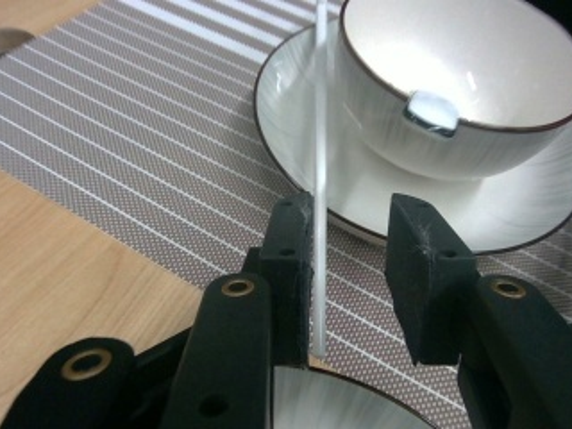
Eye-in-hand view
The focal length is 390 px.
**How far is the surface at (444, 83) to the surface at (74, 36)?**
My estimate is 24.4 cm.

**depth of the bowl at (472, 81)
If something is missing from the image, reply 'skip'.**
I'd estimate 20.6 cm.

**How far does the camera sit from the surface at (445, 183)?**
About 20.3 cm.

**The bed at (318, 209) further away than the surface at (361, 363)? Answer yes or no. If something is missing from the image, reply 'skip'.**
skip

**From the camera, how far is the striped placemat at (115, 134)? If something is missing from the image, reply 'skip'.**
22.5 cm, roughly.

